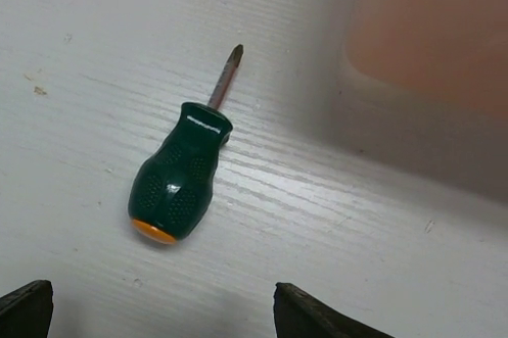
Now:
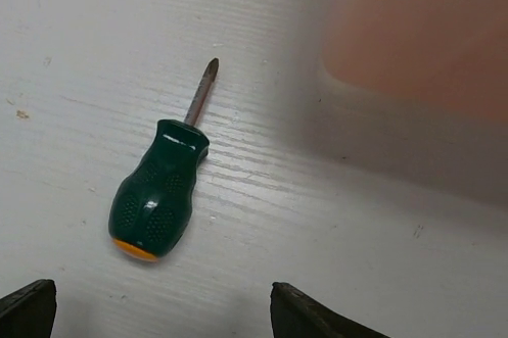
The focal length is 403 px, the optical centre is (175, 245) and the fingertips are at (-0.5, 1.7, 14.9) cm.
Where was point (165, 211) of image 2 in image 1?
[188, 194]
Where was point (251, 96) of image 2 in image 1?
[273, 85]
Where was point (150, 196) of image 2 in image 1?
[174, 178]
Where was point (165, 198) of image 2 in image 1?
[188, 181]
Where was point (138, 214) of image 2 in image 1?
[161, 196]
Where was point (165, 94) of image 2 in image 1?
[187, 78]
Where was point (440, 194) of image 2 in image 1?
[453, 191]
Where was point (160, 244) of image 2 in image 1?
[182, 226]
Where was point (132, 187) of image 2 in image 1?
[155, 168]
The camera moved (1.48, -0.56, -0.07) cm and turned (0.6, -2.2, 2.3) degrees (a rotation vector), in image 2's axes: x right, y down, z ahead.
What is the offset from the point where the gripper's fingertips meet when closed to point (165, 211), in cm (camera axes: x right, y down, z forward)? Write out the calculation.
In image 1: (188, 194)
Lens distortion: small
Corrected for the turn = (188, 194) rotated by (-0.6, 2.2, -2.3) degrees = (202, 197)
Disparity in x = 202 - 165 = 37 px
Pixels from centre = 202 - 175 = 27 px
Depth = (focal length * move right - pixels from centre * move ahead) / disparity = (403 * 1.48 - 27 * (-0.07)) / 37 = (596.44 - (-1.89)) / 37 = 598.33 / 37 = 16.2 cm
Right of the camera = (x - centre x) * depth / focal length = (165 - 175) * 16.2 / 403 = -0.4 cm
Down from the camera = (y - centre y) * depth / focal length = (211 - 245) * 16.2 / 403 = -1.4 cm
Offset = (right, down, depth) - fingertips = (-0.4, -1.4, 16.2) - (-0.5, 1.7, 14.9) = (0.1, -3.1, 1.3) cm
If I closed now, would that point be between the fingertips? no
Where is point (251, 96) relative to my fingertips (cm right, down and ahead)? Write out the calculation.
In image 1: (273, 85)
Lens distortion: small
Corrected for the turn = (273, 85) rotated by (-0.6, 2.2, -2.3) degrees = (283, 84)
Disparity in x = 283 - 251 = 32 px
Pixels from centre = 283 - 175 = 108 px
Depth = (focal length * move right - pixels from centre * move ahead) / disparity = (403 * 1.48 - 108 * (-0.07)) / 32 = (596.44 - (-7.56)) / 32 = 604 / 32 = 18.9 cm
Right of the camera = (x - centre x) * depth / focal length = (251 - 175) * 18.9 / 403 = 3.6 cm
Down from the camera = (y - centre y) * depth / focal length = (96 - 245) * 18.9 / 403 = -7.0 cm
Offset = (right, down, depth) - fingertips = (3.6, -7.0, 18.9) - (-0.5, 1.7, 14.9) = (4.1, -8.7, 4.0) cm
If I closed now, would that point be between the fingertips? no
